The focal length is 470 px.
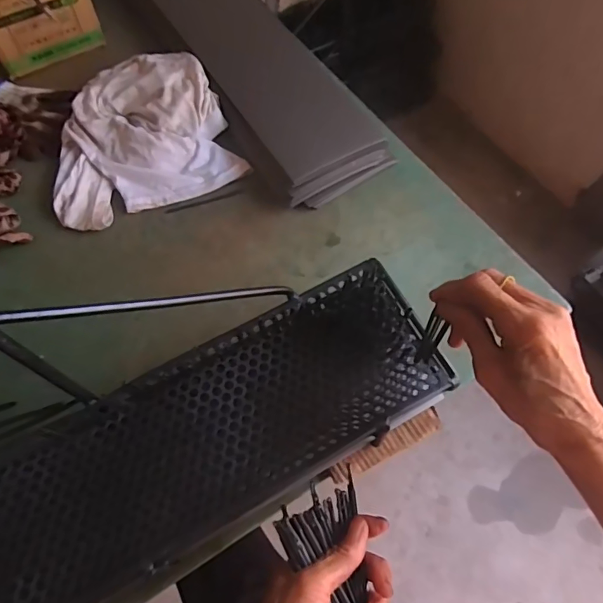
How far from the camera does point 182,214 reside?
625 mm

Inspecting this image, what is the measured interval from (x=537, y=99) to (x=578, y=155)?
0.204 meters

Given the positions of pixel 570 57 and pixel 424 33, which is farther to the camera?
pixel 424 33

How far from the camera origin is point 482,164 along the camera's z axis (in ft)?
4.805

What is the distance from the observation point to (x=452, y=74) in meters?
1.569

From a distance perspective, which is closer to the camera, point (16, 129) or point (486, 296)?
point (486, 296)

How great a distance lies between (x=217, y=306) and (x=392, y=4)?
104.7 centimetres

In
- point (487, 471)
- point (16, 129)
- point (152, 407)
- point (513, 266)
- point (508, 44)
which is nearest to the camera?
point (152, 407)

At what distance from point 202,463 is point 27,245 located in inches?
15.13

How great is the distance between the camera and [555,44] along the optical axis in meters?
1.219

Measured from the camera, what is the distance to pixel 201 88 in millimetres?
649

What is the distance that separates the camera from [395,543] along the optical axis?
3.104 ft

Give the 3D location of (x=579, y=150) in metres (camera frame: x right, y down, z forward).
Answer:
(0.767, -0.418, 1.300)

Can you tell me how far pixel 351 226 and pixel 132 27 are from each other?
0.500 m

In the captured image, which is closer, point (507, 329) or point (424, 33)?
point (507, 329)

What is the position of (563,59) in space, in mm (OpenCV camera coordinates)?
(681, -629, 1225)

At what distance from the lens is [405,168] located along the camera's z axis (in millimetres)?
647

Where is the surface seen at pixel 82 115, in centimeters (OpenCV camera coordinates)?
(-29.5, -25.0, 63.4)

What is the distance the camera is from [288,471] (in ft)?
1.325

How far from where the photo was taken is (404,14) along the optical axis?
4.074 feet

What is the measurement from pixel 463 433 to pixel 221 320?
0.753 m

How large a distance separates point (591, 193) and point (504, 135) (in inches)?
14.59

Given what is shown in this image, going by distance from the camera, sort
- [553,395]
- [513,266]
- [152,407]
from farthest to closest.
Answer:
[513,266], [152,407], [553,395]
